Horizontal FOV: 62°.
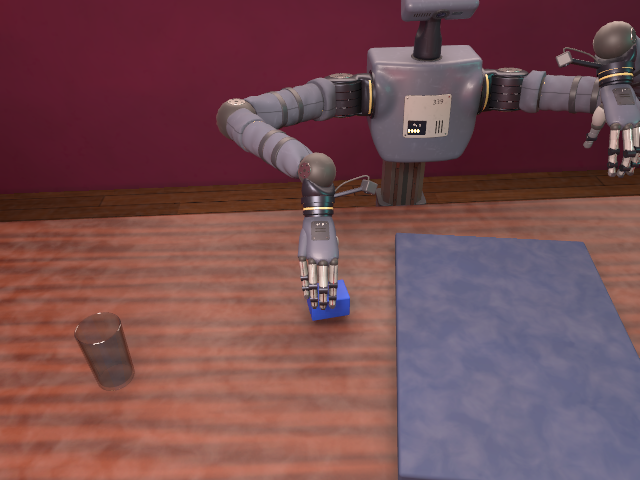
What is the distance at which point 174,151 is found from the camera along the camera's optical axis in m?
3.52

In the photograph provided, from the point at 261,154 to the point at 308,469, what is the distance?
0.60 metres

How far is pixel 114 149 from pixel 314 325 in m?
2.87

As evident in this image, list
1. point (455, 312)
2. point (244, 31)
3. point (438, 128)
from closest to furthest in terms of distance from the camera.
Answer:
point (455, 312) < point (438, 128) < point (244, 31)

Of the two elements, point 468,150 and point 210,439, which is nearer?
point 210,439

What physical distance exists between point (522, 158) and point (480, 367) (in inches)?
120.53

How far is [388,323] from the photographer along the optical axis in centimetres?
108.0

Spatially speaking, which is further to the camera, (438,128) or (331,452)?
(438,128)

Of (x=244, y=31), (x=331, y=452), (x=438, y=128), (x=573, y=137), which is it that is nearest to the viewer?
(x=331, y=452)

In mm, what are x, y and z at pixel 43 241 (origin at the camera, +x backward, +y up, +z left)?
(-1323, -4, 690)

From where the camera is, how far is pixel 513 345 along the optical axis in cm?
99.2

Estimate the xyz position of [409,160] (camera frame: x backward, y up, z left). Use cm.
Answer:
(-147.5, 22.1, -24.9)

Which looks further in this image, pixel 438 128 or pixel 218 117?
pixel 438 128

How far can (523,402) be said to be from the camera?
2.925 ft

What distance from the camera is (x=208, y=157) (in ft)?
11.68

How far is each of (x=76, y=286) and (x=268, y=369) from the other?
509 mm

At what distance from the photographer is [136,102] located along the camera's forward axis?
3.31 metres

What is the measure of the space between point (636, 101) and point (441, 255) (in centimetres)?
48.6

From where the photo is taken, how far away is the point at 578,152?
3681mm

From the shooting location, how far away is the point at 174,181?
3657 millimetres

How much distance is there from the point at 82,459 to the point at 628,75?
118.4 centimetres

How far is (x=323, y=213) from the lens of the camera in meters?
1.00

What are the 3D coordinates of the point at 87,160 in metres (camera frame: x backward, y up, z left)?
(-3.528, 0.529, 1.548)
